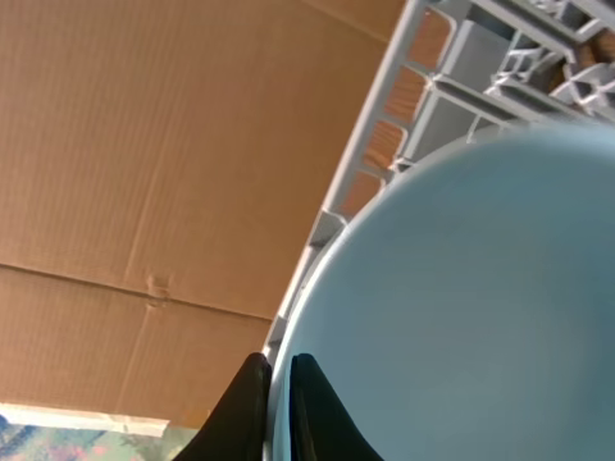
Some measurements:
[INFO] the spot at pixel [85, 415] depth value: 55.5 centimeters
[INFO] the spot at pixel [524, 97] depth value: 21.3 centimeters
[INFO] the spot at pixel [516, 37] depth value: 30.7 centimeters
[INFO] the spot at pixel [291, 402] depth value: 7.2 centimeters
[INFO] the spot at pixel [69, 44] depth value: 38.8 centimeters
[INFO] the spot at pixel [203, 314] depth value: 54.6 centimeters
